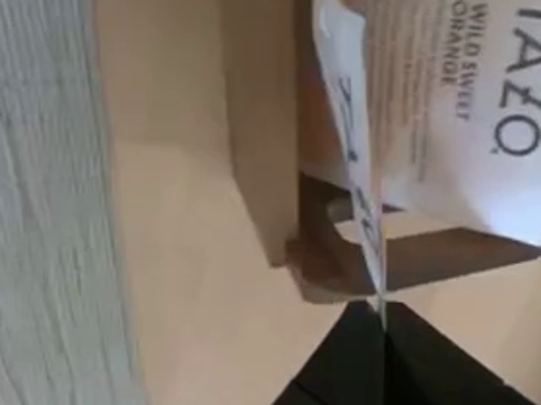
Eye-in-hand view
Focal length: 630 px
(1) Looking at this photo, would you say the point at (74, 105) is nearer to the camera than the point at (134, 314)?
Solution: yes
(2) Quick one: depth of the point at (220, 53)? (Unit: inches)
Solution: It's roughly 6.9 inches from the lens.
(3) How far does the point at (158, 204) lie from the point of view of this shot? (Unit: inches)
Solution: Approximately 7.7 inches.
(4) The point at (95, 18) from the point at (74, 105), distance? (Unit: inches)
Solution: My estimate is 0.9 inches.
